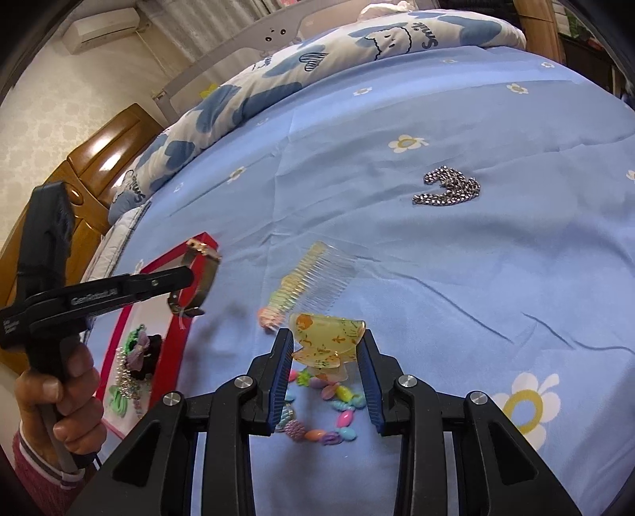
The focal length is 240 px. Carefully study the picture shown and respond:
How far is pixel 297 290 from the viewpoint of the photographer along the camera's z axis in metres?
0.20

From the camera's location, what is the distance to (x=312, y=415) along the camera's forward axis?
136 millimetres

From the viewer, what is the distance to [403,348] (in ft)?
0.45

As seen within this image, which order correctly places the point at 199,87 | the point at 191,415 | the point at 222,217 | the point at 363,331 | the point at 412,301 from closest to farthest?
the point at 191,415 < the point at 363,331 < the point at 412,301 < the point at 222,217 < the point at 199,87

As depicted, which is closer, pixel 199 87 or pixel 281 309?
pixel 281 309

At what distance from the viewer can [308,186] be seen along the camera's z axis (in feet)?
0.96

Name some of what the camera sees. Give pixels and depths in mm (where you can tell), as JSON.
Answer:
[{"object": "patterned quilt", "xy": [278, 76], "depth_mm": 597}, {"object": "colourful bead bracelet", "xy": [318, 413]}, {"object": "silver chain", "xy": [448, 188]}, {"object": "watch", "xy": [198, 278]}]

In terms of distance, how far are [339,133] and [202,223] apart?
0.909 ft

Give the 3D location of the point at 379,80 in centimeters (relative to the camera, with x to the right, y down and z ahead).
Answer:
(13.9, -47.5, 45.6)

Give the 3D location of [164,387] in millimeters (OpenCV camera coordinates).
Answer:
(-155, 113, 182)

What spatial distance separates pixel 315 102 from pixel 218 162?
0.30m

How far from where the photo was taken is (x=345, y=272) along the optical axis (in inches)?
7.66

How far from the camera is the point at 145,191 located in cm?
78.3

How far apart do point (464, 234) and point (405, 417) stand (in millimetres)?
148

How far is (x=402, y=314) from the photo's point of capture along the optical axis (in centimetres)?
15.2

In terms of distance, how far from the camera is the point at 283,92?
2.048ft

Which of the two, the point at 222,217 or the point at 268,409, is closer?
the point at 268,409

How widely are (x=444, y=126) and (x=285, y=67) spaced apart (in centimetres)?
65.6
